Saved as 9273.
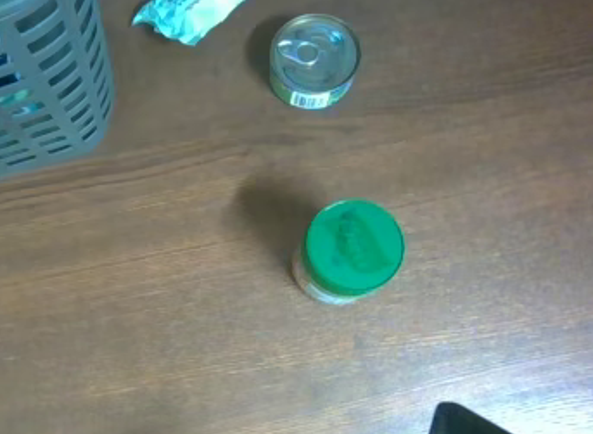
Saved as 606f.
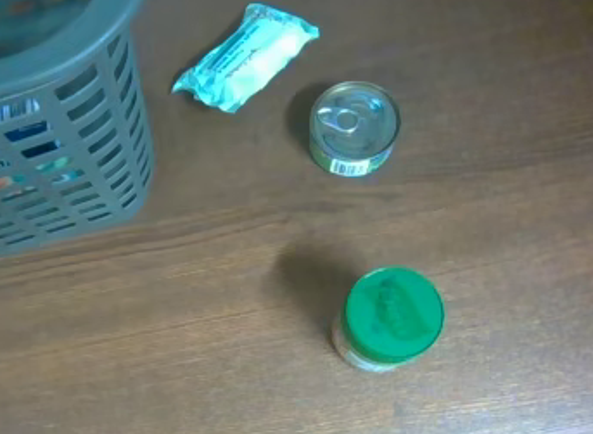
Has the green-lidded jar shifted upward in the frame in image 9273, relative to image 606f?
yes
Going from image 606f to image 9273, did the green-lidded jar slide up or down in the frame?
up
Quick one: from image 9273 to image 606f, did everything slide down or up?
down
